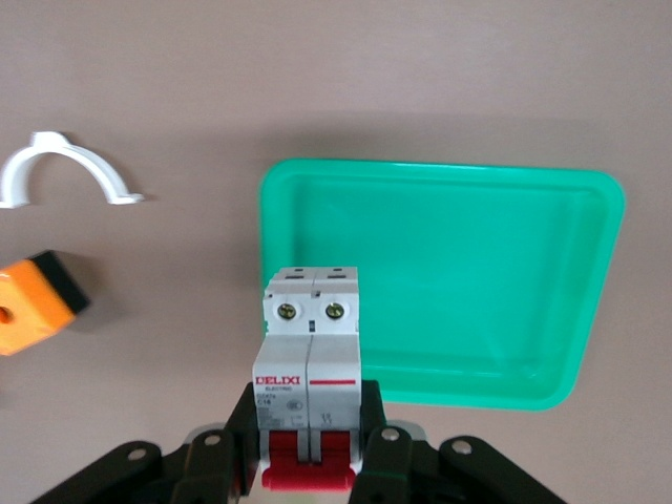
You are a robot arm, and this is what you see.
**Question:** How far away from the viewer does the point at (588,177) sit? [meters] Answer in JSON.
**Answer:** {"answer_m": 0.353}

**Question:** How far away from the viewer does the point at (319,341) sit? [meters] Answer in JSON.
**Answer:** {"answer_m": 0.147}

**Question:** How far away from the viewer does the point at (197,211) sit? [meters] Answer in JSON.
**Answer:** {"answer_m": 0.421}

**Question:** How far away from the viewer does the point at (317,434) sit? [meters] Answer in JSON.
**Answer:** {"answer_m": 0.137}

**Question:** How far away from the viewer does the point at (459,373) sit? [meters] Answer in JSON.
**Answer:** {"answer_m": 0.462}

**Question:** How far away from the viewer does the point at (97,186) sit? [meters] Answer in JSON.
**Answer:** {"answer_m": 0.419}

